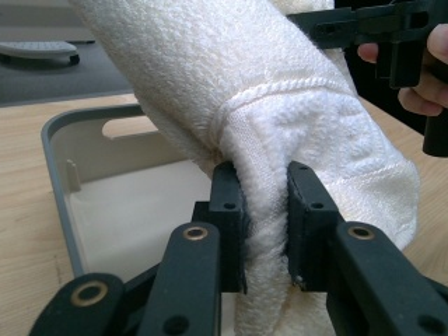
Prompt: How much farther off is the point at (377, 27) than the point at (380, 312)? No need to be exact.
Response: 13 cm

Prompt: does the towel at (297, 140) sit closer to the lens than the point at (56, 100) does
Write 1 for yes and 0 for no.
Response: 1

Prompt: how far the towel at (297, 140) from the point at (380, 312)
No need to be exact.
Response: 7 cm

Prompt: What's the distance to the point at (256, 307) from the camera position? No need to be exact.
Response: 9 cm

Prompt: Is the point at (255, 168) less than 6 cm from the camera? Write 1 for yes and 0 for no.
Response: 0

Prompt: If I'm looking through this camera, how far away is the point at (103, 247)? No need to be exact.
Response: 28 cm

